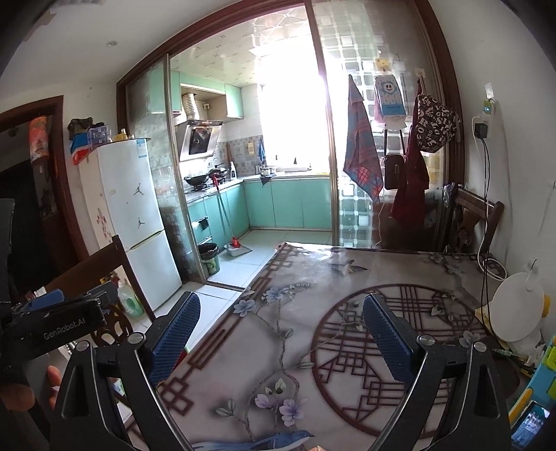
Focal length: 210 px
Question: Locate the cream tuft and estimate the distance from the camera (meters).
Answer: not in this picture

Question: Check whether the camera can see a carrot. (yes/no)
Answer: no

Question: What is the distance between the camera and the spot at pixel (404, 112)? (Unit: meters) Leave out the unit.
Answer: 0.78

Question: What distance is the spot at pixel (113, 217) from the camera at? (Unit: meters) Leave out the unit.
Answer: 1.25

